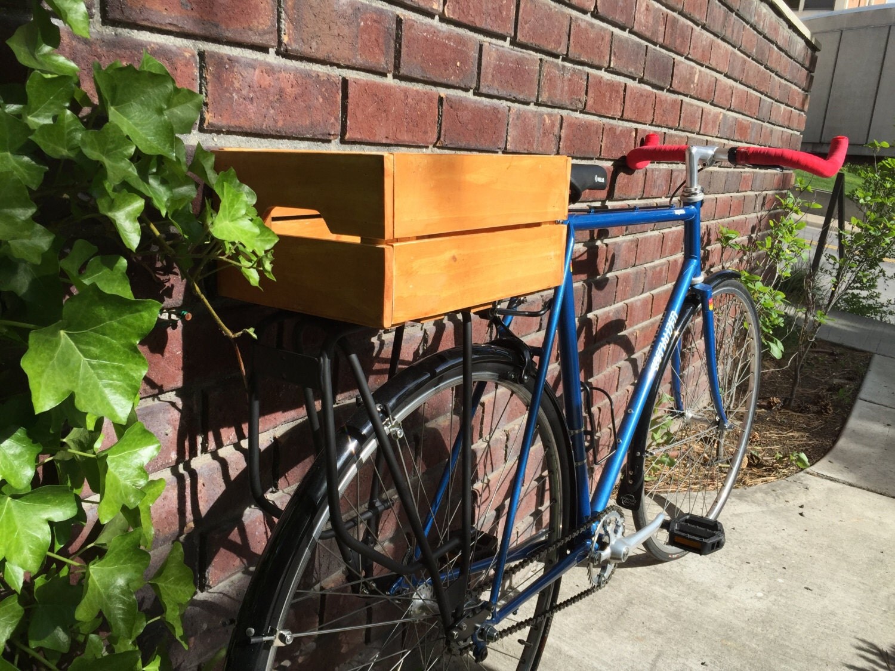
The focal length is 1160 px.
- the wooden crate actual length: 0.4m.
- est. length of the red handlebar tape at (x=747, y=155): 0.4m.
